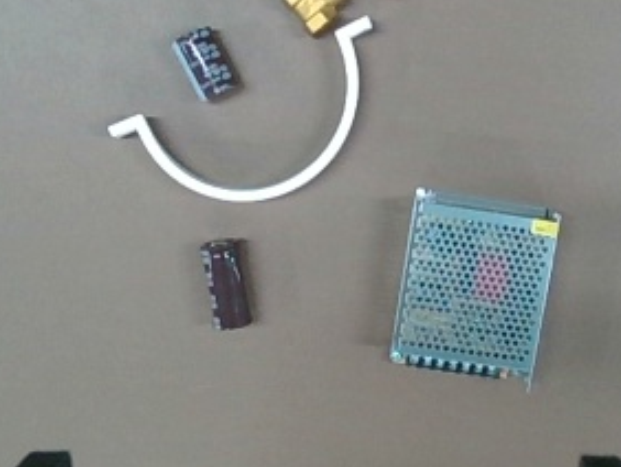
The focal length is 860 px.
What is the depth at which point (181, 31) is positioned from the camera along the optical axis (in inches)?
24.18

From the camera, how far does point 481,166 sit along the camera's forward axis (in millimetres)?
619

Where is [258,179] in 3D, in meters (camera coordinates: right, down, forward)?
(-0.037, -0.040, 0.628)

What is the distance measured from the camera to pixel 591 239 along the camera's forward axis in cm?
62.3

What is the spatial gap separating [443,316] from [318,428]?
0.439 ft

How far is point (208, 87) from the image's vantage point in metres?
0.593

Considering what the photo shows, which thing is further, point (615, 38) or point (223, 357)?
point (223, 357)

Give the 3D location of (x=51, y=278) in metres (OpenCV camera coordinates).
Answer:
(-0.189, 0.032, 0.647)

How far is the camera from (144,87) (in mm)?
622

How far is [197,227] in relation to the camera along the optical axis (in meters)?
0.636

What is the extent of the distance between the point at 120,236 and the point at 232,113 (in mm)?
123

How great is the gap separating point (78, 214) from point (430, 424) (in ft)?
0.999

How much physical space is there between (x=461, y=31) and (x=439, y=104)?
0.180ft

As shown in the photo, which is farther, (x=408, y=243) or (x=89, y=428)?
(x=89, y=428)

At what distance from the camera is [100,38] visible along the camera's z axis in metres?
0.618

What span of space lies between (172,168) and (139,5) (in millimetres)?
120

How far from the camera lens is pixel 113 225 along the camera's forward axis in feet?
2.095

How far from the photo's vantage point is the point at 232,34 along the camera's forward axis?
0.613 meters

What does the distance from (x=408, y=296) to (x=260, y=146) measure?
152mm

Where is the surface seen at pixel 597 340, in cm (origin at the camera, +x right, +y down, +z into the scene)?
(21.7, 8.0, 63.5)

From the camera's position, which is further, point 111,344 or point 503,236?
point 111,344
